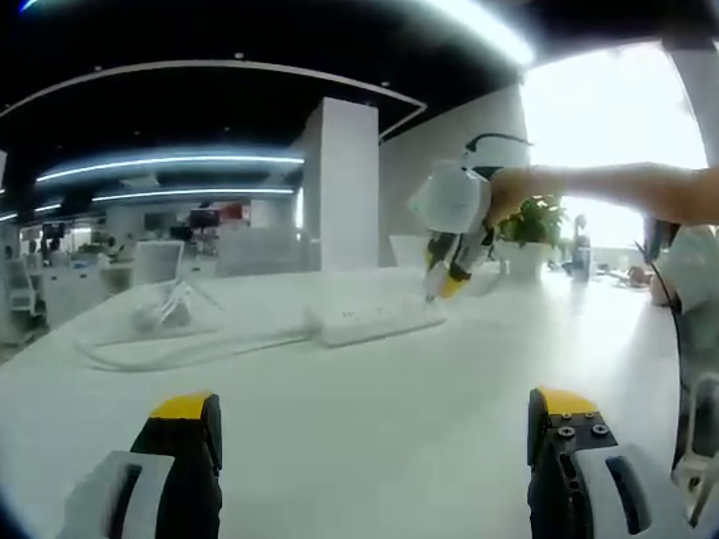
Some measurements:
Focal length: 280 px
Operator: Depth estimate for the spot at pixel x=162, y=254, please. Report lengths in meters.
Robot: 1.447m, roughly.
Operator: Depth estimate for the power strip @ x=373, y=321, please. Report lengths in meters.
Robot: 0.334m, roughly.
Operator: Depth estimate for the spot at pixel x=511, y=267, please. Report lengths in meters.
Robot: 0.942m, roughly.
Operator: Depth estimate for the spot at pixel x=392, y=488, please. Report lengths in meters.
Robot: 0.116m, roughly.
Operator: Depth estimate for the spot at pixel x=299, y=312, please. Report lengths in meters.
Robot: 0.443m, roughly.
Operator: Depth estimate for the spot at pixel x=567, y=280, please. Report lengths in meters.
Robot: 0.785m, roughly.
